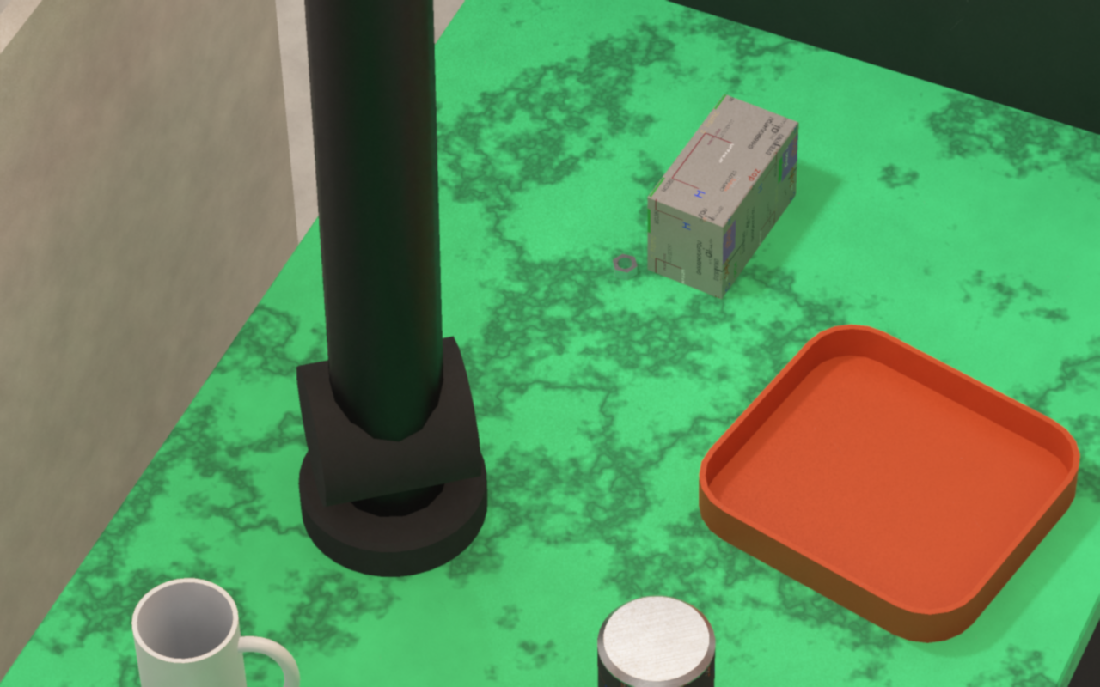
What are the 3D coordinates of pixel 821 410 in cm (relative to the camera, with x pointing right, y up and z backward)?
(18.7, -4.6, -283.1)

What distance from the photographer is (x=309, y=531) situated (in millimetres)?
2759

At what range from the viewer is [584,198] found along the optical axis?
2971mm

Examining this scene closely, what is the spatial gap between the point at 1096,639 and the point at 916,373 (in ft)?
2.173

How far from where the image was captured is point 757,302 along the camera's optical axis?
2902 mm

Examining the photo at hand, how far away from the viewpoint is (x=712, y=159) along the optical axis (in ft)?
9.478

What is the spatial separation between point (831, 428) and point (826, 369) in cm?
5.3

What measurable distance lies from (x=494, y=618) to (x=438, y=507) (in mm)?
84

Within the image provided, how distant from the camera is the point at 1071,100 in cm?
299.2

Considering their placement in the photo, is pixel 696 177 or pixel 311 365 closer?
pixel 311 365

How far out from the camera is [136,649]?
8.519 feet

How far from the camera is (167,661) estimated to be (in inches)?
101.16

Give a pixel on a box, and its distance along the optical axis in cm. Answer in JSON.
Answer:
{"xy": [722, 196], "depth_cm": 286.5}

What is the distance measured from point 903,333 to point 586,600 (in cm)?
32.2

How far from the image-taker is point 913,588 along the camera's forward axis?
2728 mm

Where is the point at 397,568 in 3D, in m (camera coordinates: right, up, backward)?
(-0.101, -0.150, -2.734)

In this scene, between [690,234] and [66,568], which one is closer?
[690,234]

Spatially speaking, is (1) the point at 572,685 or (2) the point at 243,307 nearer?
(1) the point at 572,685
